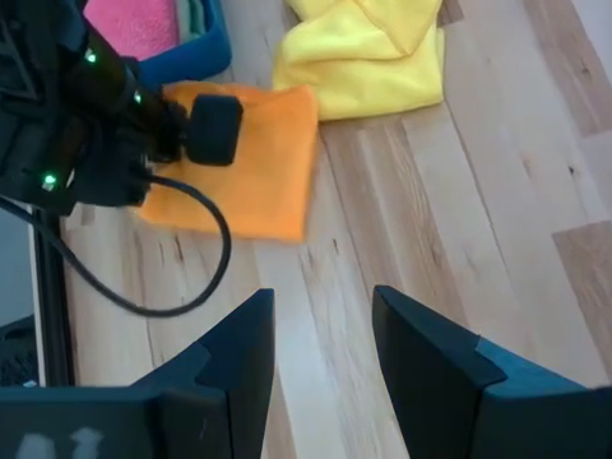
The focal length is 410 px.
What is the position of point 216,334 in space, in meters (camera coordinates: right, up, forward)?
(-0.017, -0.020, 0.076)

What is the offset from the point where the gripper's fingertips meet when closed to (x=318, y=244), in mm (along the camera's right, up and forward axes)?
(7, 6, 294)

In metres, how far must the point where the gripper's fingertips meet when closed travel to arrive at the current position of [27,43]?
0.211

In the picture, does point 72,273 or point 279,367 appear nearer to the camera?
point 279,367

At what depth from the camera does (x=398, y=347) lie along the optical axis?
0.088 meters

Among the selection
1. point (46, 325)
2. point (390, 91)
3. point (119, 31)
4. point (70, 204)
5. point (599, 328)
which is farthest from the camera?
point (119, 31)

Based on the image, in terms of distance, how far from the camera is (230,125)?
13.60 inches

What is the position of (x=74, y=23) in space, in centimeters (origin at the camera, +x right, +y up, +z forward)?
(-14.0, 12.4, 24.1)

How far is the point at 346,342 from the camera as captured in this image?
380 mm

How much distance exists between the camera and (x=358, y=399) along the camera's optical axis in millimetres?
368

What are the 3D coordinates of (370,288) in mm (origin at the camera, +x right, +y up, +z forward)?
(59, -55, 385)

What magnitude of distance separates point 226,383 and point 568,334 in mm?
370

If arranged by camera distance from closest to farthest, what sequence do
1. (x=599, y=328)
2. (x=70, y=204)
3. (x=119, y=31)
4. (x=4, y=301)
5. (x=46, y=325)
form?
(x=70, y=204)
(x=599, y=328)
(x=46, y=325)
(x=119, y=31)
(x=4, y=301)

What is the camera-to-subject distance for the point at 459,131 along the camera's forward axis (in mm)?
397

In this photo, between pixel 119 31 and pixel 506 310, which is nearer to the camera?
pixel 506 310

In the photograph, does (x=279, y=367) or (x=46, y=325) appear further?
(x=46, y=325)

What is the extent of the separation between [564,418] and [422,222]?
35.3 centimetres

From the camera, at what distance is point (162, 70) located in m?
0.430

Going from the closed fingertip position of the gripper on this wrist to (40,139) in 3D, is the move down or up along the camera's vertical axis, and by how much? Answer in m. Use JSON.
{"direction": "up", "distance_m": 0.074}

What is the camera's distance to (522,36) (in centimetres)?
40.3

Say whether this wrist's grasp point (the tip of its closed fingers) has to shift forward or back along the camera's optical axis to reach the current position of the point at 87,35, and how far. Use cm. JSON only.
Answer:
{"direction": "forward", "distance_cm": 13.7}

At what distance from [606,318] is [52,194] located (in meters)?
0.422

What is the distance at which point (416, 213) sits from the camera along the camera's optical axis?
390mm

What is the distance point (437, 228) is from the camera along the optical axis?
1.258 ft

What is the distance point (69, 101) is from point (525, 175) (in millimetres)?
369

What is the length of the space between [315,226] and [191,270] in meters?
0.137

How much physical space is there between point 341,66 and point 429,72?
82 millimetres
